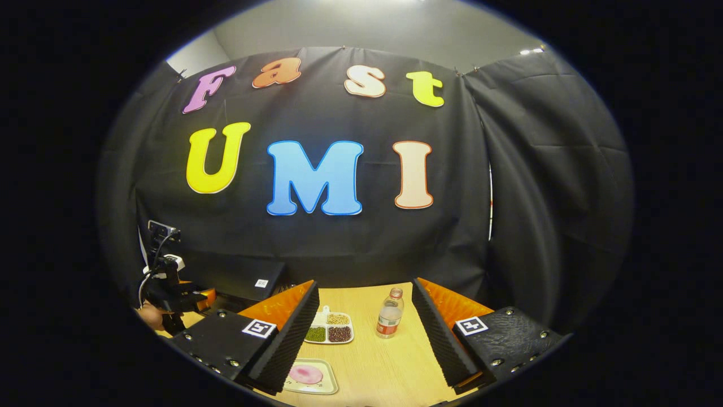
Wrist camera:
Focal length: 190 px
The surface at (467, 267) farther than the surface at (270, 157) by?
Answer:
~12.9 cm.
Out of the surface at (322, 341) and the surface at (391, 206), which one is the farther away?
Answer:
The surface at (391, 206).
distance camera the surface at (421, 116)
Answer:
~57.1 cm.
how about the surface at (277, 103), is it farther than 30 cm from the camera
Answer:
Yes.
Given 30 cm, is the surface at (281, 236) nearer the camera than that?
Answer:
No.
If you measured straight from the surface at (281, 236) to the surface at (322, 341) with a ruler, what would you get?
Answer:
~42.4 cm.
